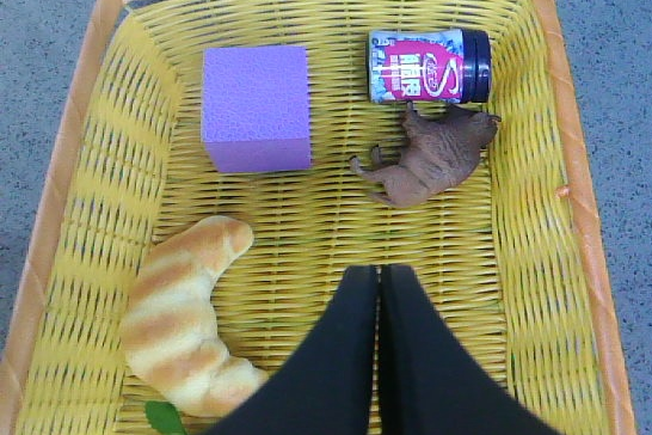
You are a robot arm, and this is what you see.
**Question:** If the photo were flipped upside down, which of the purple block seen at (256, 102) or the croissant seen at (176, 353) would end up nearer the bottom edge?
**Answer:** The purple block.

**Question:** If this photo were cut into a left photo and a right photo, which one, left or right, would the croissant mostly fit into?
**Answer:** Left.

